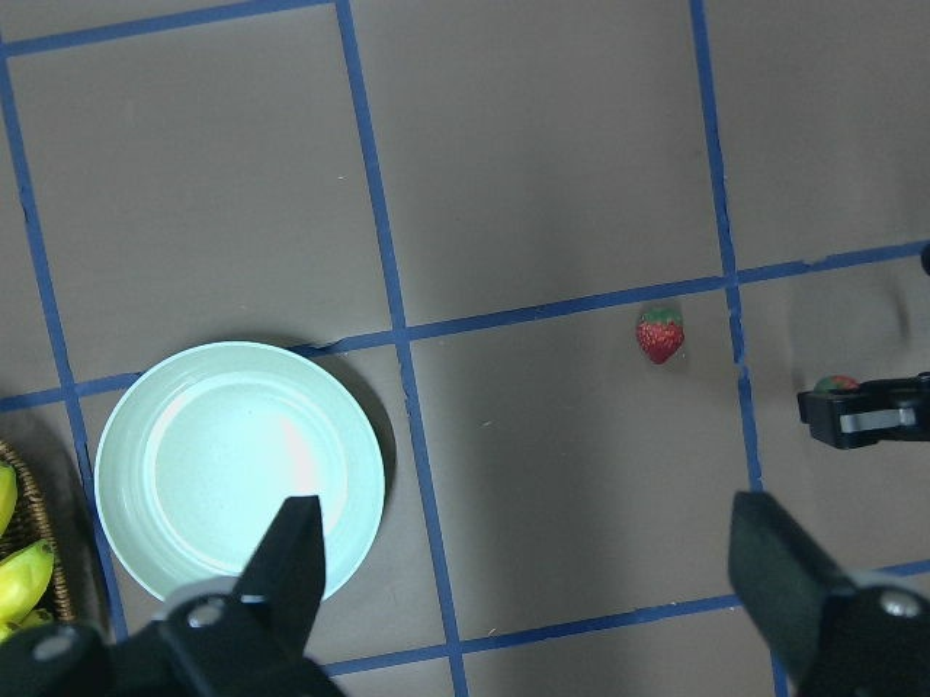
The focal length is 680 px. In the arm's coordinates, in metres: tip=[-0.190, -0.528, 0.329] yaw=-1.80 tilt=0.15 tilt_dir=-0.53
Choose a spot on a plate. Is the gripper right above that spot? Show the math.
Plate: pixel (237, 427)
Spot straight below the gripper: (484, 374)
Gap right in the image ≈ -0.169 m
Gap up in the image ≈ -0.033 m
Image right, in the arm's axes = (cos(yaw), sin(yaw)) = (cos(-1.80), sin(-1.80)) = (-0.227, -0.974)
Image up, in the arm's axes = (-sin(yaw), cos(yaw)) = (0.974, -0.227)
Move = gap right · image right + gap up · image up = -0.169 · (-0.227, -0.974) + (-0.033) · (0.974, -0.227) = (0.006, 0.172) m
Goal = tip + move = (-0.190, -0.528) + (0.006, 0.172) = (-0.184, -0.356) m
Length of the move = √(0.006² + 0.172²) = 0.172 m
Lined up (within 0.02 m)? 0.172 ≥ 0.02, so no
